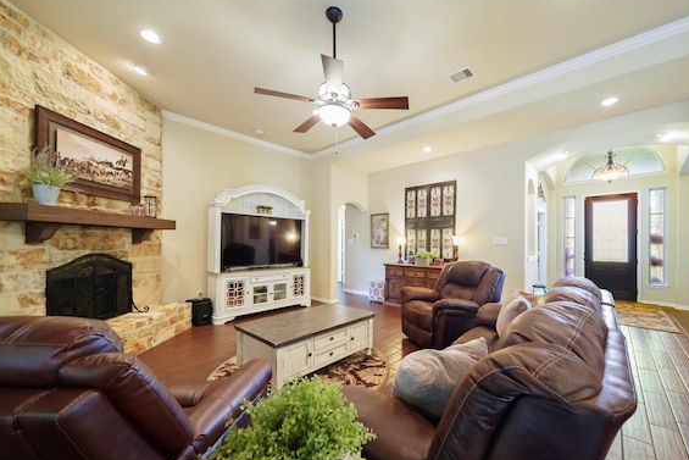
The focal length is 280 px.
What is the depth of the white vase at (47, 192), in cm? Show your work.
Edges: (31, 189), (60, 189)
Real size ≈ 25.8 cm
Size in the image = 60 − 31 = 29 px
Distance from the camera = focal length × real size ÷ size in the image = 280 × 25.8 ÷ 29 = 249.1 cm
